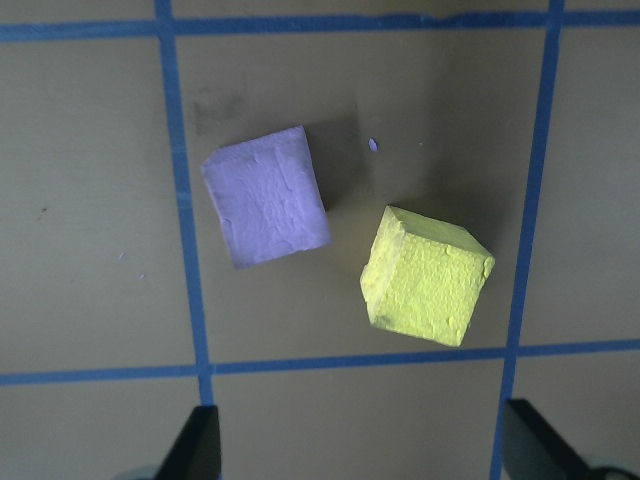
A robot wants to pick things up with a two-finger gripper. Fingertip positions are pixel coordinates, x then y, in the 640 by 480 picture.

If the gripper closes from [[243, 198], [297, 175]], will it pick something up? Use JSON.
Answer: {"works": false, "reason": "too_narrow"}

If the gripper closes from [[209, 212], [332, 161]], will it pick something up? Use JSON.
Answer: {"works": true}

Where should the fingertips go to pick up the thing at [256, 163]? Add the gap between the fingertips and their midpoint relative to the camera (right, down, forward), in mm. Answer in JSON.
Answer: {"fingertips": [[208, 209], [335, 177]], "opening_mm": 79, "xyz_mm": [-32, -28, 279]}

